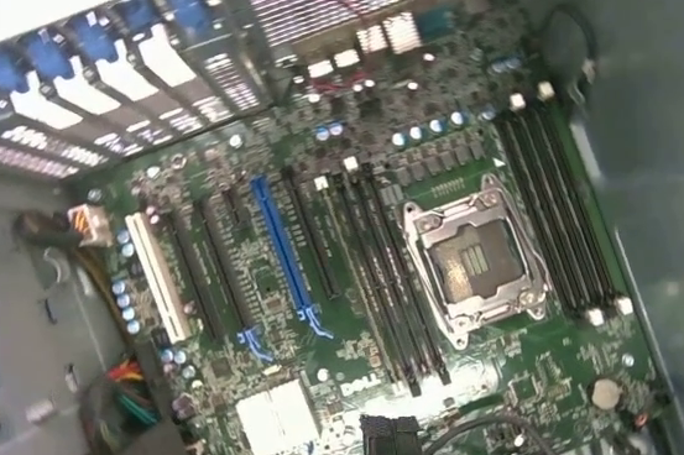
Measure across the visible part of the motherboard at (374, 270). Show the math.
Physical size ≈ 30.6 cm
Endpoints: (155, 347), (591, 194)
Size in pixels = √((591 - 155)² + (347 - 194)²) = 462 px
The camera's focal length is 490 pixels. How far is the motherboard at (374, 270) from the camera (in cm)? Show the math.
Distance from the camera = focal length · physical size / size in pixels = 490 · 30.6 / 462 = 32.5 cm
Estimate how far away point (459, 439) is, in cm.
32.1
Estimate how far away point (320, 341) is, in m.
0.322
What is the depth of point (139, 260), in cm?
31.9
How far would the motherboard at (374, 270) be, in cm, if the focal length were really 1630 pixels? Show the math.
Distance from the camera = focal length · physical size / size in pixels = 1630 · 30.6 / 462 = 108.0 cm
